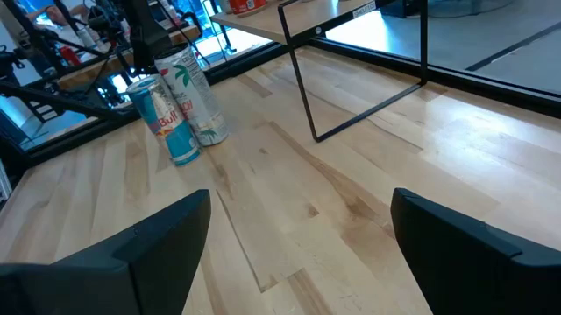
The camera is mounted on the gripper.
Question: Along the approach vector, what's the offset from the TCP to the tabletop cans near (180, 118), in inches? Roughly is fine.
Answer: roughly 13 in

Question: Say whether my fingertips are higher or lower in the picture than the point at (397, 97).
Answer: lower

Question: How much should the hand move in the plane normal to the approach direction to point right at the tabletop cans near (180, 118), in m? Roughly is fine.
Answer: left by 0.16 m, down by 0.04 m

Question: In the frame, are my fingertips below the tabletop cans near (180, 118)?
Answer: yes

